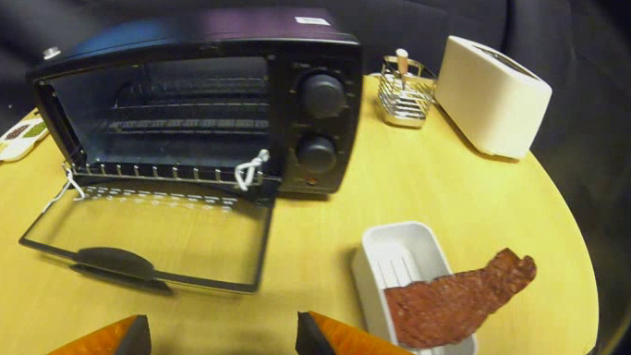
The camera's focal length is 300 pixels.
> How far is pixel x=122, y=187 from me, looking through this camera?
321mm
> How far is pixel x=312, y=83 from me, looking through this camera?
228mm
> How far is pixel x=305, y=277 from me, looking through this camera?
265mm
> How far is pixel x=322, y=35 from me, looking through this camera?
224mm
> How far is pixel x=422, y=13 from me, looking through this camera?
664mm
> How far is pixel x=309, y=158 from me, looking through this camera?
280mm
